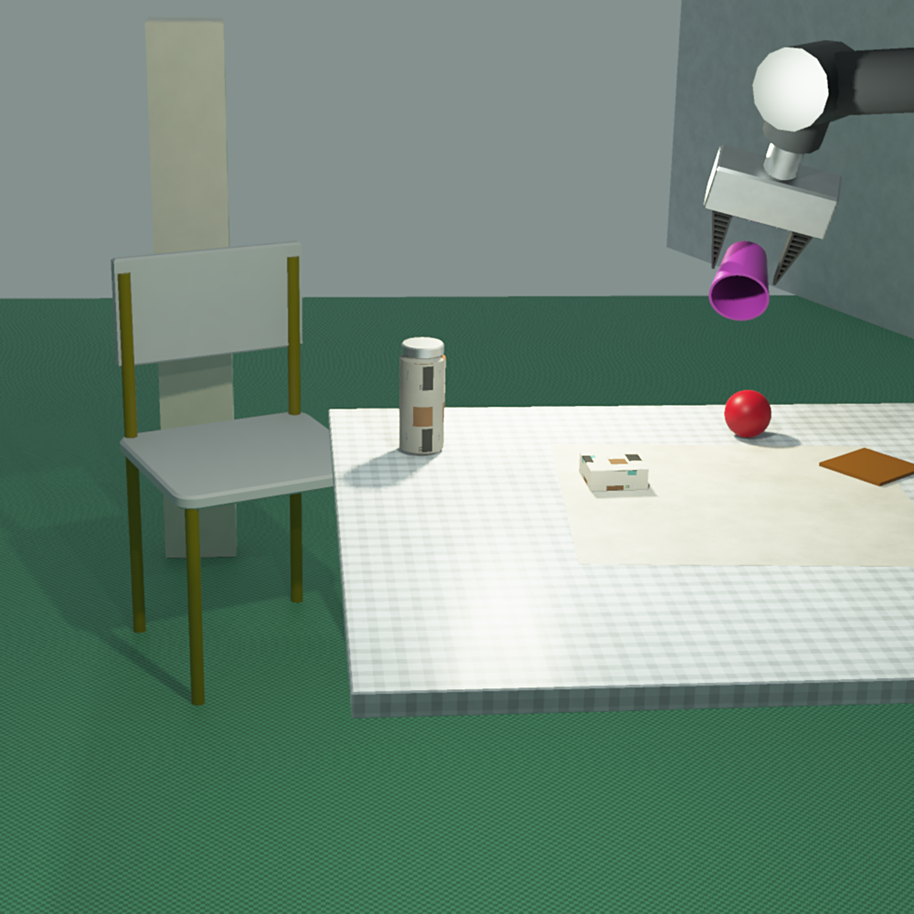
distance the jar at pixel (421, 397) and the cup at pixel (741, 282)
0.45m.

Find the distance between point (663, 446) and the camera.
2.45m.

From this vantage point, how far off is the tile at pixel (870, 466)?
2.37m.

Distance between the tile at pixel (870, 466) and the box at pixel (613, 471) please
0.37m.

